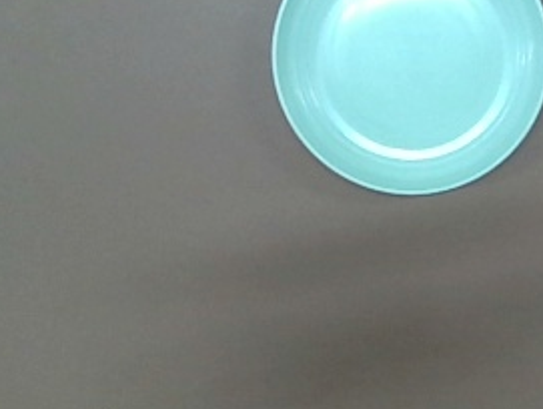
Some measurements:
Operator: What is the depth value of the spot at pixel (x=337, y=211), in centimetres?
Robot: 59.2 centimetres from the camera.
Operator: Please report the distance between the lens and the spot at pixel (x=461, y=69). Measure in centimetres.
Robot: The depth is 54.7 centimetres.
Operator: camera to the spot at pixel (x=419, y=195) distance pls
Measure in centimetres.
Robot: About 57.9 centimetres from the camera.
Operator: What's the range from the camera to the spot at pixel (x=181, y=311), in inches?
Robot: Its depth is about 24.7 inches.
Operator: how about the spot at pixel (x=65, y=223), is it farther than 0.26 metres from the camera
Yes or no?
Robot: Yes.
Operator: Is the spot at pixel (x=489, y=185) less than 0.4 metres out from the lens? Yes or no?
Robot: No.
